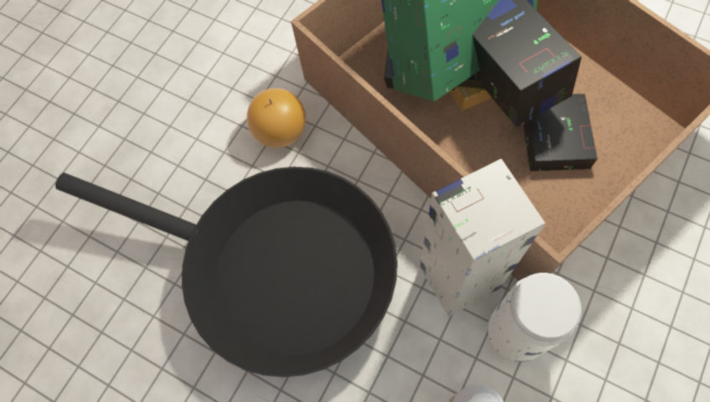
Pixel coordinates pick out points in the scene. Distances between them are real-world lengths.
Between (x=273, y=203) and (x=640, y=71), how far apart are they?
48.1 cm

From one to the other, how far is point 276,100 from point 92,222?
27.7 centimetres

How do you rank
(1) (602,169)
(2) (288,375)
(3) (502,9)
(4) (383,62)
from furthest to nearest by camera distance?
(4) (383,62), (1) (602,169), (3) (502,9), (2) (288,375)

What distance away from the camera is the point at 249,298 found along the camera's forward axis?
0.676m

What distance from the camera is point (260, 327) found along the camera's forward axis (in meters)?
0.663

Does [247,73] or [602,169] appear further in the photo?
[247,73]

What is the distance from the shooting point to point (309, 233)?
2.304 feet

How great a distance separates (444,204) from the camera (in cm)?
47.5

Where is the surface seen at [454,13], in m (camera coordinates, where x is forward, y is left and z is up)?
(0.613, -0.104, 0.196)

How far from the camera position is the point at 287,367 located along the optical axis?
2.029 ft

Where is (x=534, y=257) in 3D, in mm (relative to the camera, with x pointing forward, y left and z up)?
(590, -181, -57)

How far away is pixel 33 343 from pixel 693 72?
81.4 centimetres

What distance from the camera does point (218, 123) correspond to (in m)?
0.773

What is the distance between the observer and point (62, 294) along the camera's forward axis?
695 mm

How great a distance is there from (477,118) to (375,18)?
0.648 ft

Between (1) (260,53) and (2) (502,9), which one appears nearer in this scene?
(2) (502,9)

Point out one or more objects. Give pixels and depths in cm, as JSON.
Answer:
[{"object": "box", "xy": [561, 137], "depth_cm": 70.2}, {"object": "jar", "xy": [534, 316], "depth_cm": 52.0}, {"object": "pan", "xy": [277, 266], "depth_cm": 68.9}]

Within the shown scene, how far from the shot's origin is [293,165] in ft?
2.437
